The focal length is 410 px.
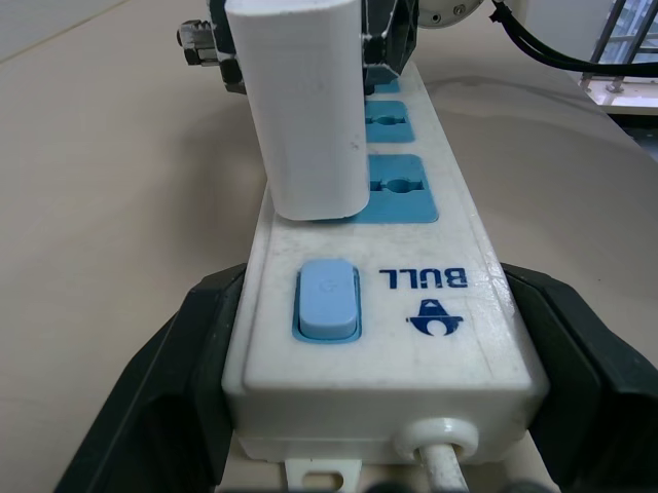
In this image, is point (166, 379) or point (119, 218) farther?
point (119, 218)

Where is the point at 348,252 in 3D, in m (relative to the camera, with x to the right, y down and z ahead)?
(0.004, 0.001, 0.091)

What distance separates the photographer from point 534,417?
72 mm

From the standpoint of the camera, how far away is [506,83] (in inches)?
9.86

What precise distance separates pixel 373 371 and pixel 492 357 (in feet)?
0.069

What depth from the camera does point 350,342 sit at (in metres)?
0.074

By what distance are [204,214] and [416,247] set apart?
0.286ft

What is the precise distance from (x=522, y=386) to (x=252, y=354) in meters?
0.046

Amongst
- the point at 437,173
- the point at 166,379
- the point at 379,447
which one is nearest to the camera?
the point at 166,379

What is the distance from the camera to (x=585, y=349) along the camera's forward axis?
0.063 meters

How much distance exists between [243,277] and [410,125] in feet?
0.271

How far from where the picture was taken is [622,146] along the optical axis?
20.2 cm

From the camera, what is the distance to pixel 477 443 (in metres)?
0.073

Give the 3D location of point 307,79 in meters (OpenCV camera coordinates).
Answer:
(-0.004, -0.030, 0.071)

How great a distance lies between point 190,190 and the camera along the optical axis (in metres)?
0.159

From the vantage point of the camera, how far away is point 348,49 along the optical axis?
0.069 meters

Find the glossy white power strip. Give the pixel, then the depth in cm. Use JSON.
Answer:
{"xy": [391, 309], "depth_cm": 7.9}

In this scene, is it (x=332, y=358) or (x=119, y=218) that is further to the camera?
(x=119, y=218)
